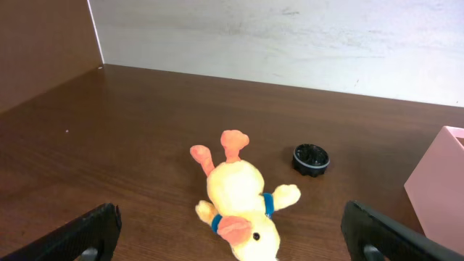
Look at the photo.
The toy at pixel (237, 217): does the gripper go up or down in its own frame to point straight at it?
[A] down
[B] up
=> A
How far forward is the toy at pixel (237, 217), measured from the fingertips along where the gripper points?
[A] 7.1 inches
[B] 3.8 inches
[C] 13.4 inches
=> B
